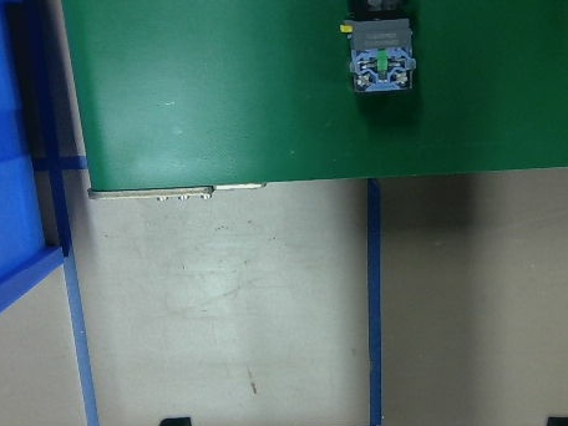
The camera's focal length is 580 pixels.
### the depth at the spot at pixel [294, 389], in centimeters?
49.2 centimetres

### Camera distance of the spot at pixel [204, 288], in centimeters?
47.5 centimetres

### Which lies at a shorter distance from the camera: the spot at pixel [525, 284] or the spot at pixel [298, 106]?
the spot at pixel [298, 106]

